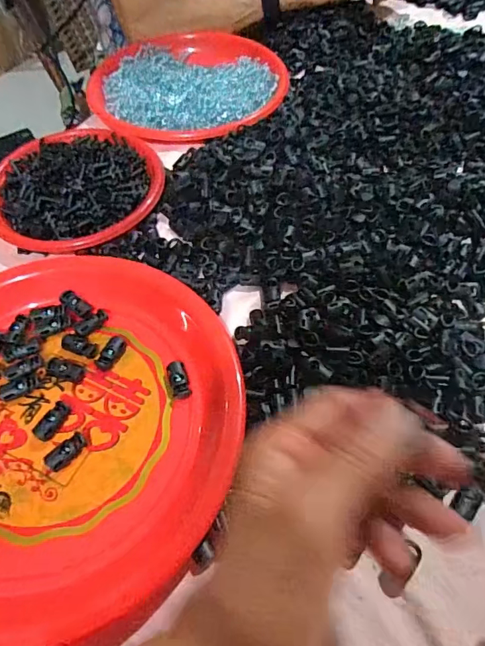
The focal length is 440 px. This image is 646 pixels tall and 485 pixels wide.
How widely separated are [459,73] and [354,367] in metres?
0.364

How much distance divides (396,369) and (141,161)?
1.004 feet

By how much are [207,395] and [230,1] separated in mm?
523

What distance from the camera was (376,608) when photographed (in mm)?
241

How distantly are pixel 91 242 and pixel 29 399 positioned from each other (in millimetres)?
145

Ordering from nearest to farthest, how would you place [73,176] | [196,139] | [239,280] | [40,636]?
[40,636] < [239,280] < [73,176] < [196,139]

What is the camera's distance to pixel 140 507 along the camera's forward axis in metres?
0.271

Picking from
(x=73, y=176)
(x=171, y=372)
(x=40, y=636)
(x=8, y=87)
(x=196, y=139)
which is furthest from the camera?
(x=8, y=87)

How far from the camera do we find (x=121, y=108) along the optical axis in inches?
18.97

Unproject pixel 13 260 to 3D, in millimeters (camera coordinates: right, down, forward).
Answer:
(-205, -56, 397)

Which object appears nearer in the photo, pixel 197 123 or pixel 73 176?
pixel 73 176

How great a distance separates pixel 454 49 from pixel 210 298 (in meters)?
0.396

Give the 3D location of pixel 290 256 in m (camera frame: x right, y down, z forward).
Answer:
(0.039, -0.054, 0.361)

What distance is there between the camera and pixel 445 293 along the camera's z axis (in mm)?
343

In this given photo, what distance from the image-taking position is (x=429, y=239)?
1.184 feet

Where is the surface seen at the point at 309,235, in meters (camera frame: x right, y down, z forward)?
(0.056, -0.072, 0.365)

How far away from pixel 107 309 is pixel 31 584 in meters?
0.189

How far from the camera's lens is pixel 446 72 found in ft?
1.527

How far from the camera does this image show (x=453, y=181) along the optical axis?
0.403 meters

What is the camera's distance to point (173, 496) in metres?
0.270

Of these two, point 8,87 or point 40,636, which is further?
point 8,87

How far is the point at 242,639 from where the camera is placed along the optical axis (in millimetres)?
146

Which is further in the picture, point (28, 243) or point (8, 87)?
point (8, 87)
